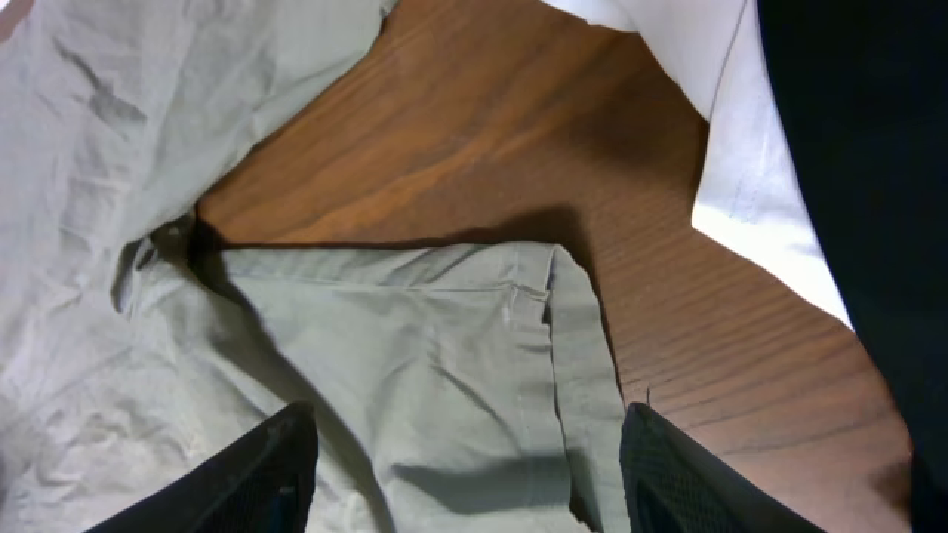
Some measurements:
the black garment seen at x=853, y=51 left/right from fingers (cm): right 12.2
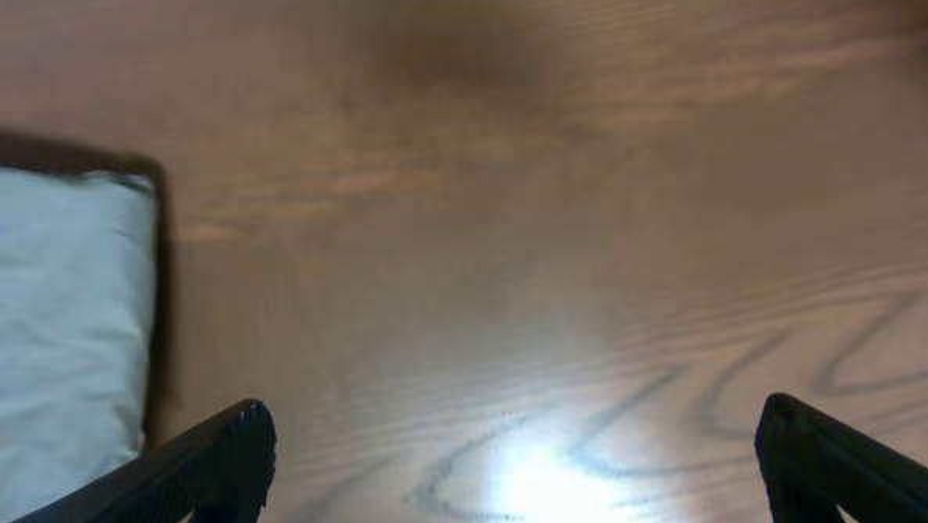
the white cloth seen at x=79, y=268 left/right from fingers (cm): left 25.4
